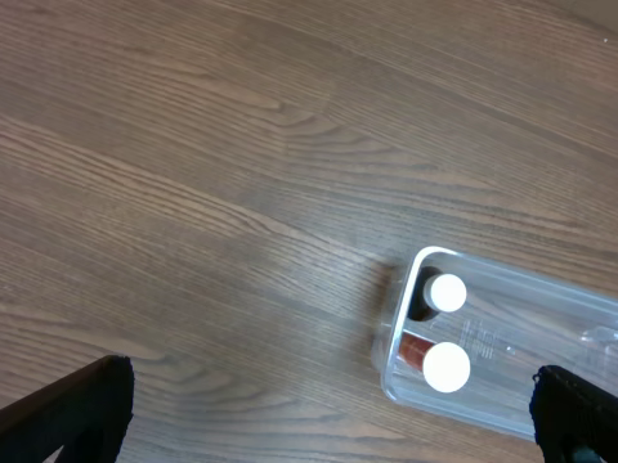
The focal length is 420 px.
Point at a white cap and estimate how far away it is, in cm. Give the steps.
Location: (446, 367)
Opposite edges: (446, 342), (446, 392)
Span in the image = 392 − 342 = 50 px
Real span ≈ 3.5 cm
Distance from the camera = focal length × real span / span in the image = 420 × 3.5 / 50 = 29.4 cm
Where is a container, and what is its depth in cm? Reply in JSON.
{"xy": [531, 322], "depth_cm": 45.4}
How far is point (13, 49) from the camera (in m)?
0.421
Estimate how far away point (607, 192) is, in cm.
48.9
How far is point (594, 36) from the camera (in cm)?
51.6
